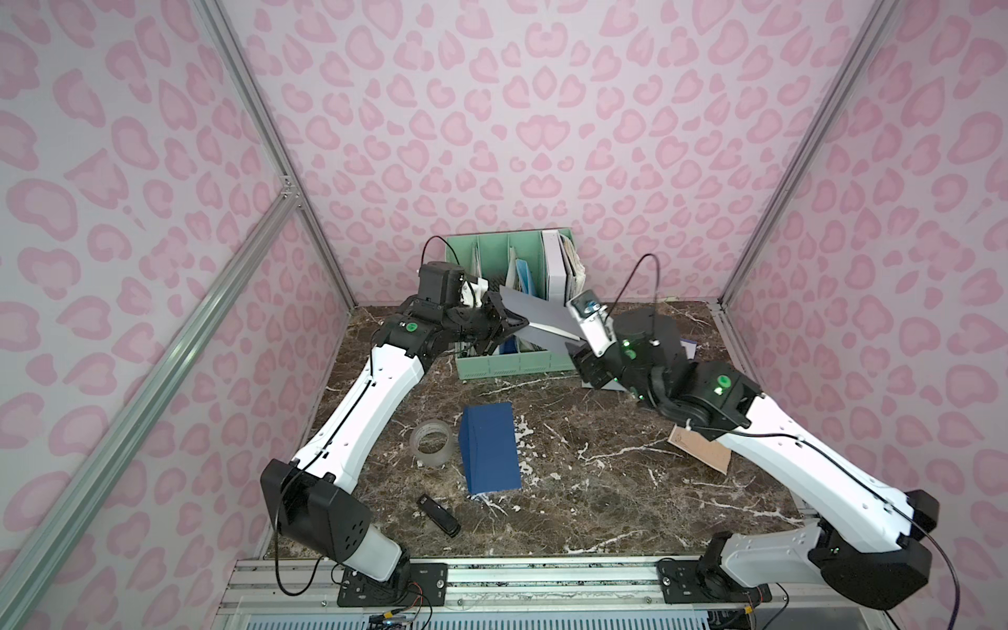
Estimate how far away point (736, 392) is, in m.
0.447
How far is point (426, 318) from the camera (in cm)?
58.5
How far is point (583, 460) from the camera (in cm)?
91.1
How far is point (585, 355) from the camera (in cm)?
57.6
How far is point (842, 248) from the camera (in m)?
0.840
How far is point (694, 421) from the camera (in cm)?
43.5
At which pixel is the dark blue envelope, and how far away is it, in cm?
(490, 455), 92.0 cm
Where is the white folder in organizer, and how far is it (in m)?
(555, 263), 0.950 m
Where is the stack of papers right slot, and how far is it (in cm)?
(574, 266), 94.6 cm
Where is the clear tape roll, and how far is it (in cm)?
(430, 425), 93.2 cm
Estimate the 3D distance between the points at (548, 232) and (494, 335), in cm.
46.4
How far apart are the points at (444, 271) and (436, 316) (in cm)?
6.8
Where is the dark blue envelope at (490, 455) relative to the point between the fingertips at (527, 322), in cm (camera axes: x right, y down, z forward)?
-8.2, 30.5, 18.2
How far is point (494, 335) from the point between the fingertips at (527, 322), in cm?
9.1
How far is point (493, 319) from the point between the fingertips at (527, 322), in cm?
10.3
